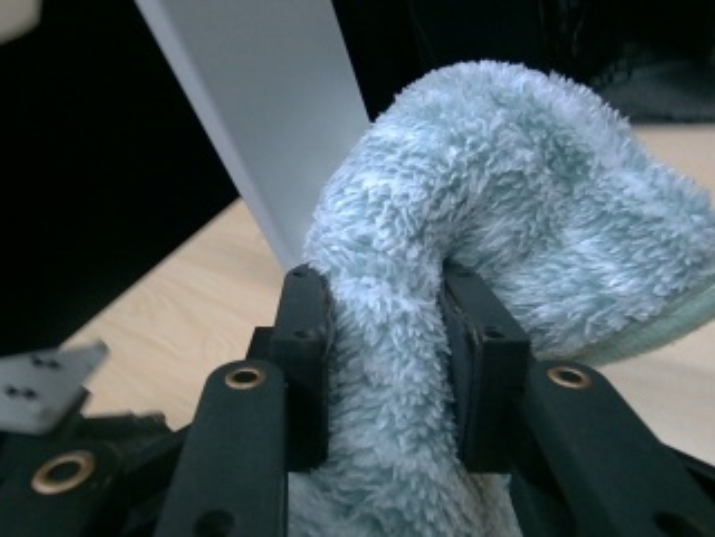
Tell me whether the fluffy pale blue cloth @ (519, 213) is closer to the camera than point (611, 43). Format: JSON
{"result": true}
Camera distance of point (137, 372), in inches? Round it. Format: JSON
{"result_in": 16}
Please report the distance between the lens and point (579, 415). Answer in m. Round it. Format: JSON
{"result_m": 0.06}
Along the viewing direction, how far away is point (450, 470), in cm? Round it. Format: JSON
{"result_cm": 8}
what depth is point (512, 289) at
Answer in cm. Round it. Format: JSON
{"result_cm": 11}
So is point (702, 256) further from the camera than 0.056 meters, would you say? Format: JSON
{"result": true}
